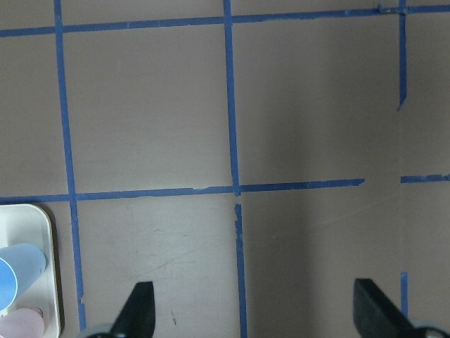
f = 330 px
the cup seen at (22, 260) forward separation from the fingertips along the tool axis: 25.5 cm
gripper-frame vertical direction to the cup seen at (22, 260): Down
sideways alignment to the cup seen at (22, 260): Left by 28.2 cm
